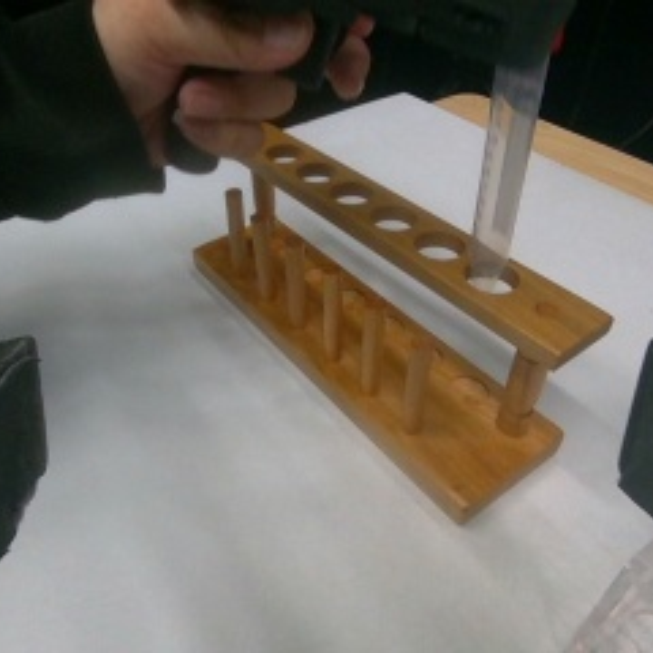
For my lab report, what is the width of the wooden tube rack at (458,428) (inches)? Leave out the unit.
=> 4.0
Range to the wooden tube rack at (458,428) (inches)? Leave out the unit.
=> 11.0
